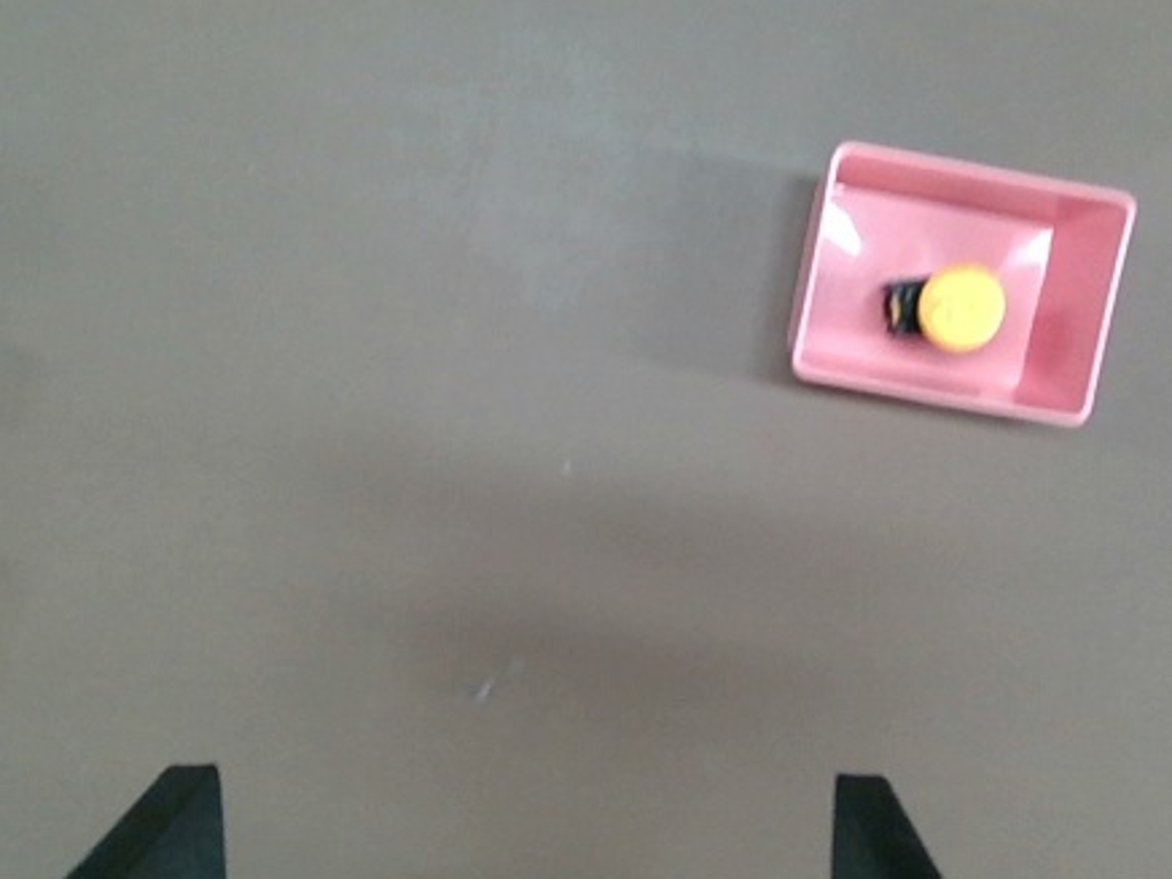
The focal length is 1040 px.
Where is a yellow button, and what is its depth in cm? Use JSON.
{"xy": [960, 307], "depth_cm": 47.0}
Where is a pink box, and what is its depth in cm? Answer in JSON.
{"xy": [901, 213], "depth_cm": 55.1}
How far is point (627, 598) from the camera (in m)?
0.576
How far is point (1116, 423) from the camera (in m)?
0.564
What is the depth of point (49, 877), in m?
0.597
